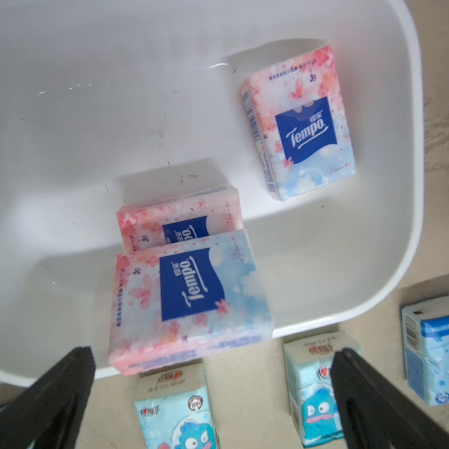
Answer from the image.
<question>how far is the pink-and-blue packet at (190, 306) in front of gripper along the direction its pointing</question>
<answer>2.4 centimetres</answer>
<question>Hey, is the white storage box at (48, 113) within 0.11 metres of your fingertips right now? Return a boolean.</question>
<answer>False</answer>
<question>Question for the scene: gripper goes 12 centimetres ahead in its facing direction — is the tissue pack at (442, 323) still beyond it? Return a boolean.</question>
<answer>False</answer>
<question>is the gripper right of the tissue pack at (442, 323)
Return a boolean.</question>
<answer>False</answer>
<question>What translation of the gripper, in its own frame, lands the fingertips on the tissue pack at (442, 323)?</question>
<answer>Right by 17.5 centimetres; down by 6.7 centimetres; forward by 7.5 centimetres</answer>
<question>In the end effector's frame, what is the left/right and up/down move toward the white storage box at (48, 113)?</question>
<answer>Left by 10.3 centimetres; up by 7.1 centimetres</answer>
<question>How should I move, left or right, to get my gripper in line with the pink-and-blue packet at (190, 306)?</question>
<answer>Left</answer>
